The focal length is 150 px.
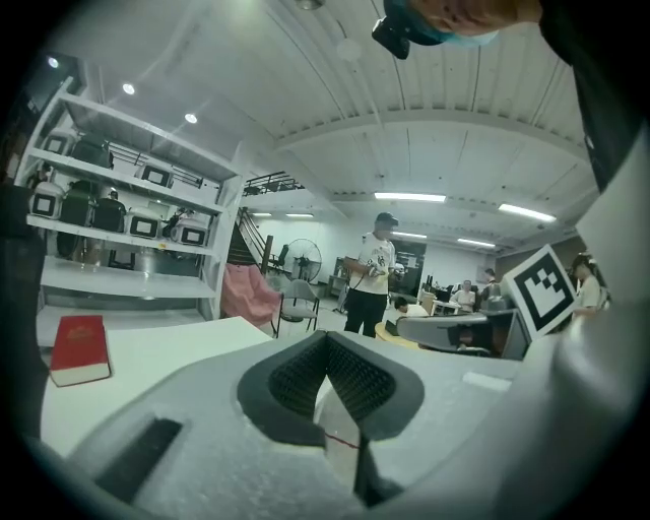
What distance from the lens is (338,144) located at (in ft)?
6.93

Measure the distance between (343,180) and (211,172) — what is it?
8.548ft

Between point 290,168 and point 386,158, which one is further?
point 290,168

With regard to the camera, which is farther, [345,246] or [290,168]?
[345,246]

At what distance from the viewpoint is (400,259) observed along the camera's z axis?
5916 mm

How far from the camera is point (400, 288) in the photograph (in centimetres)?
583.3

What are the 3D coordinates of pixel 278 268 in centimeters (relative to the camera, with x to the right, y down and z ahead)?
(-186.7, 48.1, 593.8)

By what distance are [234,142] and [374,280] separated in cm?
313.1

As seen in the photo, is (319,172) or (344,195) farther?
(344,195)

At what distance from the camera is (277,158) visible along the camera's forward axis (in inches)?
92.51

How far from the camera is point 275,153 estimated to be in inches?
89.41

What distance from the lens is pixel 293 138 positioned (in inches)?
77.86

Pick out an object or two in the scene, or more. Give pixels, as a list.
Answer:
- red book (80, 347)

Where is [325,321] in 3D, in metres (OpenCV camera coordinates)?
(-0.009, 1.308, 2.956)

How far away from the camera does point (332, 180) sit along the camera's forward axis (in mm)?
3317

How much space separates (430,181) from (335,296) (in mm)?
4004

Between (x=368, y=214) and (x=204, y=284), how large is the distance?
470.3cm

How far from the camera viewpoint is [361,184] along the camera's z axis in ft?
10.54
